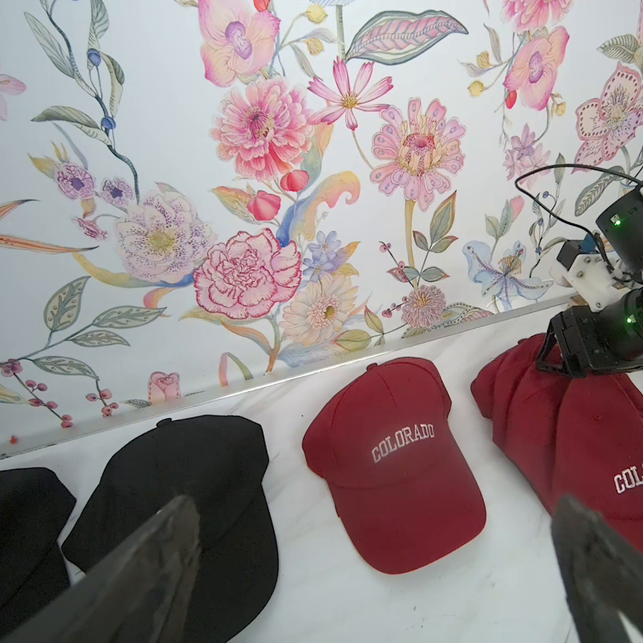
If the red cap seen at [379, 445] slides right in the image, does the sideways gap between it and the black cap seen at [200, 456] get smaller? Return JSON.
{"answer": "no"}
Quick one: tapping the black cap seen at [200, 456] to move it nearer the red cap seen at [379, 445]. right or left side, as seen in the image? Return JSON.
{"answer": "left"}
